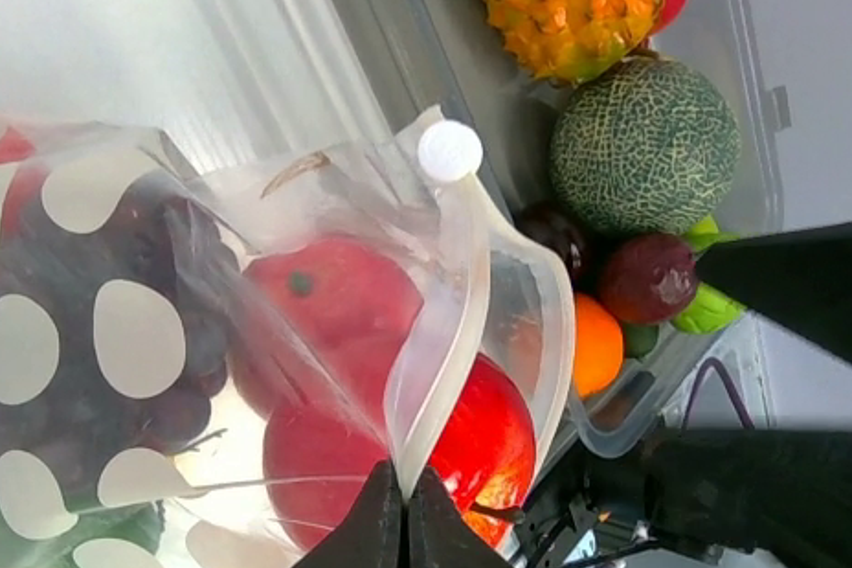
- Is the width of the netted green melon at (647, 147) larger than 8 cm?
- Yes
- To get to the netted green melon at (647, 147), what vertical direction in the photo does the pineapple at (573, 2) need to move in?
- Down
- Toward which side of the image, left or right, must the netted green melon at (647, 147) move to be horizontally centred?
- Left
